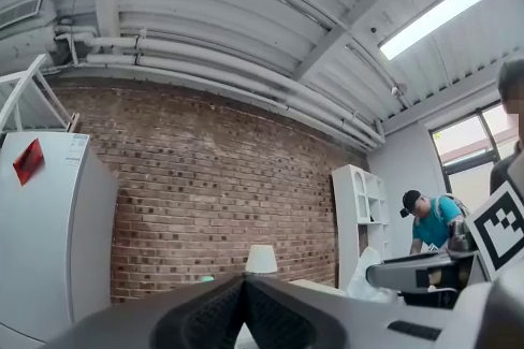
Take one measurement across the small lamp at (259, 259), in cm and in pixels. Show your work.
Actual size ~ 16.9 cm
Endpoints: (248, 259), (275, 259)
Apparent size = 275 - 248 = 27 px
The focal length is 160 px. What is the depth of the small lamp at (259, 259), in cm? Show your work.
Distance = focal length * actual size / apparent size = 160 * 16.9 / 27 = 100.1 cm
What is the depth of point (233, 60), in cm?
105.3
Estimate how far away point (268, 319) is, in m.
0.080
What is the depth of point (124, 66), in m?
0.907
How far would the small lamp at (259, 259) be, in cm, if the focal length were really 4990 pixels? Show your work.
Distance = focal length * actual size / apparent size = 4990 * 16.9 / 27 = 3123.4 cm
